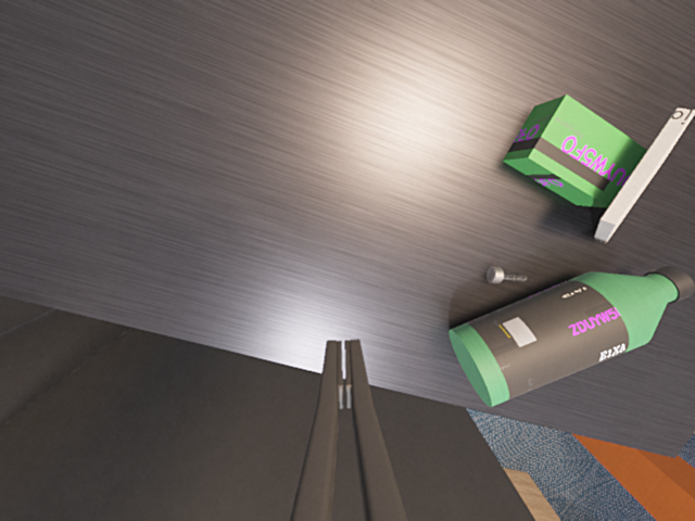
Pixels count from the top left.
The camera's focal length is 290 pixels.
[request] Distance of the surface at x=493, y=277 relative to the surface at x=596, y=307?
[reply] ~76 mm
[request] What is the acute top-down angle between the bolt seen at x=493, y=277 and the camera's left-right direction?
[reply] ~7°
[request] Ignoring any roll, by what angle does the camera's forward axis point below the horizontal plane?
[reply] ~74°
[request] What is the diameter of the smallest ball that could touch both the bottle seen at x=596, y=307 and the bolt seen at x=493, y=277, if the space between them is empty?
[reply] ~14 mm
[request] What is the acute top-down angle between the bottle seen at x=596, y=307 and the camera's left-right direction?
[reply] ~23°
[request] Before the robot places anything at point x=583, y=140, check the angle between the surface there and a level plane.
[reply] ~0°
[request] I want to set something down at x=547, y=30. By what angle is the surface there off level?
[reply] ~0°
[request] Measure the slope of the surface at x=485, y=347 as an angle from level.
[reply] ~55°
